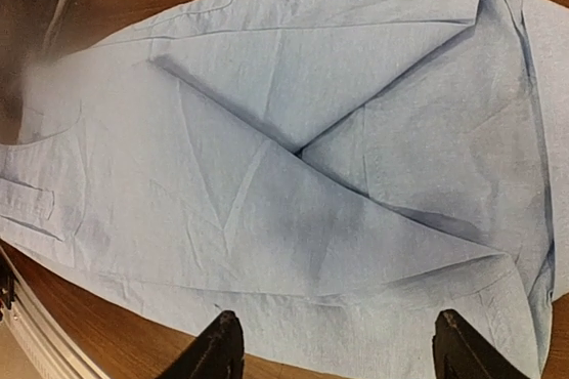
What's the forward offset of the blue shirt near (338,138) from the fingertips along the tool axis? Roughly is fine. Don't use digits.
Twelve centimetres
